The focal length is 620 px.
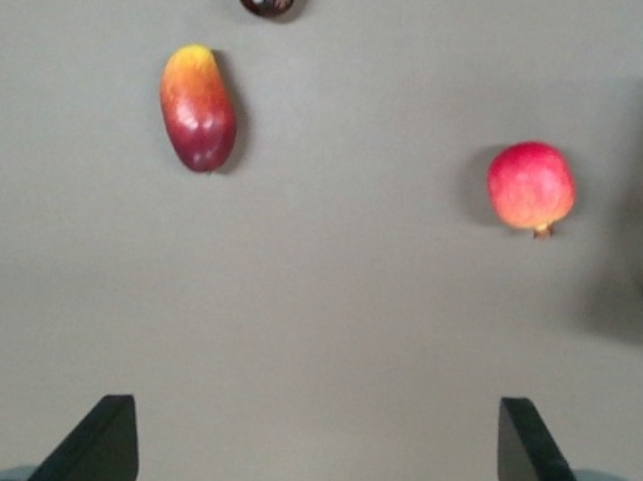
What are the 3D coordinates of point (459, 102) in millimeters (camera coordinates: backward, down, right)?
(-575, -132, 132)

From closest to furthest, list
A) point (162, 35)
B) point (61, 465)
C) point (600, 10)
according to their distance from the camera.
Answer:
point (61, 465), point (600, 10), point (162, 35)

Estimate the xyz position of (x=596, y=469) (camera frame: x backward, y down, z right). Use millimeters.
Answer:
(-612, 228, 274)

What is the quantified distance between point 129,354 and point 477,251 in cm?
38.8

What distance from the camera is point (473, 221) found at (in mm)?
593

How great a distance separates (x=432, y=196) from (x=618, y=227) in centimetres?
17.8

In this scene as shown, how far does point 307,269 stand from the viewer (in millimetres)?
633

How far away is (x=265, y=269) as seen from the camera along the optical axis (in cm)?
64.2

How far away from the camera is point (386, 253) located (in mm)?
615

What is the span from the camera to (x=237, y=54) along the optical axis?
23.95 inches

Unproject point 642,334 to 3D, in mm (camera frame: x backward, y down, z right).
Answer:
(-582, 91, 310)

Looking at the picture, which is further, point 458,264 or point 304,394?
point 304,394

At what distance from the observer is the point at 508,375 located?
24.13 inches

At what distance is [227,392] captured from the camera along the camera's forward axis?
674 millimetres

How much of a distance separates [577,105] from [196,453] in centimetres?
53.5

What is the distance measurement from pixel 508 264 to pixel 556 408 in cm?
15.3

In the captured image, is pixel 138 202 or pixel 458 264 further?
pixel 138 202

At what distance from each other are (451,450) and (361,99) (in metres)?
0.367

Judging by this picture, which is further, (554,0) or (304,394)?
(304,394)

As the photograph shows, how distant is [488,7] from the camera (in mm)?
555

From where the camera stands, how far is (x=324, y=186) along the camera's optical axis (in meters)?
0.614

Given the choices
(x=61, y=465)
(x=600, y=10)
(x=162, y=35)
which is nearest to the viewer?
(x=61, y=465)

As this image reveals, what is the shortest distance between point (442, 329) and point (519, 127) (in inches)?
8.36
